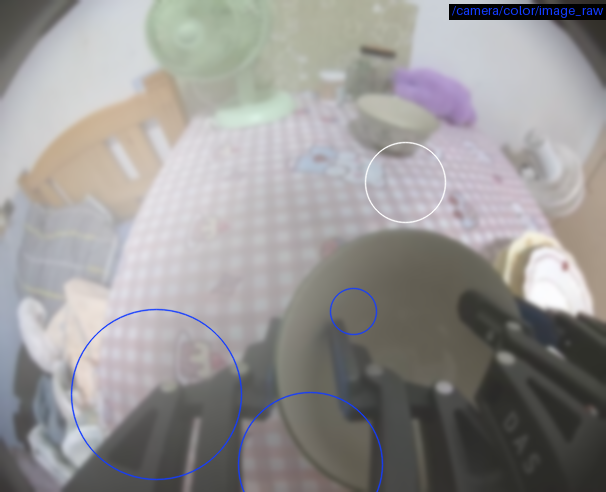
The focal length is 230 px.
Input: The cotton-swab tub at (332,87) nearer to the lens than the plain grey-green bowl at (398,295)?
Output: Nope
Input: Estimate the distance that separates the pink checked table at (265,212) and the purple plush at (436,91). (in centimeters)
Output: 47 cm
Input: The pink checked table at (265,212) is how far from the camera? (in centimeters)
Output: 26 cm
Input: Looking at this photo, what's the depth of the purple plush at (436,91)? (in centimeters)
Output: 34 cm
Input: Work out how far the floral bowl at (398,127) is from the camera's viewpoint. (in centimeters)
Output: 24 cm
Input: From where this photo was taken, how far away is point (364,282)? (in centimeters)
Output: 12 cm
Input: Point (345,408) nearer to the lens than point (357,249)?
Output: Yep
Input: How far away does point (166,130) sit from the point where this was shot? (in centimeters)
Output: 45 cm
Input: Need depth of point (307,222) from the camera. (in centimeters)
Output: 25 cm
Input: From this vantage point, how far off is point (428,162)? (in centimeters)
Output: 31 cm
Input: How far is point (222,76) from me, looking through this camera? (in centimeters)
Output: 26 cm
